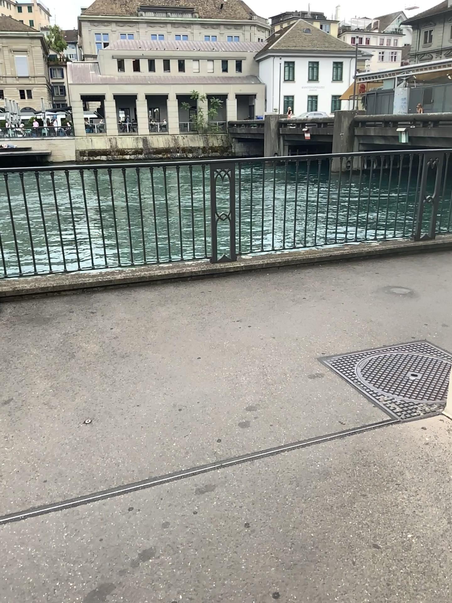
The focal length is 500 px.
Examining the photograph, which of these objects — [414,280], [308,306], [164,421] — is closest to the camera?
[164,421]

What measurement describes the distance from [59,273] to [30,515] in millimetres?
3122

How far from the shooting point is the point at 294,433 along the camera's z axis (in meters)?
2.42

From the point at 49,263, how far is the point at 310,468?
11.5ft

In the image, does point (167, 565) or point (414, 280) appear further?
point (414, 280)

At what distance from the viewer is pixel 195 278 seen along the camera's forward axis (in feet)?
15.9

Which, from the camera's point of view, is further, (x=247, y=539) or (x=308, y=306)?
(x=308, y=306)

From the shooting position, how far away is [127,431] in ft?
8.17

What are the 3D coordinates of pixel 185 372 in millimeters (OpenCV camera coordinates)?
(-240, 474, 3078)

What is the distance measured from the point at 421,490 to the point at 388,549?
0.37 metres

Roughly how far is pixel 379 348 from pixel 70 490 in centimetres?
208

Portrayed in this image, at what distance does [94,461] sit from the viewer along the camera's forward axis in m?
2.28

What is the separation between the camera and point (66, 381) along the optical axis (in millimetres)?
2992

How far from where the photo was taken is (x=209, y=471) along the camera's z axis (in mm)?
2182

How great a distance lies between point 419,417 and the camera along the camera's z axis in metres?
2.52

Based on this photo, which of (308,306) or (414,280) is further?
(414,280)

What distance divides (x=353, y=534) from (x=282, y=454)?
52cm

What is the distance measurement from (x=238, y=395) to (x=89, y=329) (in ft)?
4.79

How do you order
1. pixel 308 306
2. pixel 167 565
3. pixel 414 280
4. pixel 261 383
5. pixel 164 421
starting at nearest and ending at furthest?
pixel 167 565
pixel 164 421
pixel 261 383
pixel 308 306
pixel 414 280

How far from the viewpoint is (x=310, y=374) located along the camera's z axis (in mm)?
3000

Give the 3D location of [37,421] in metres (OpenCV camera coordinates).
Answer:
(-0.97, 0.66, 2.59)

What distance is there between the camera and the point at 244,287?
4.55 meters

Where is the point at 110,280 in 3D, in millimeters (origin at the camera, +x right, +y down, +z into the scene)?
(-1090, -139, 4777)
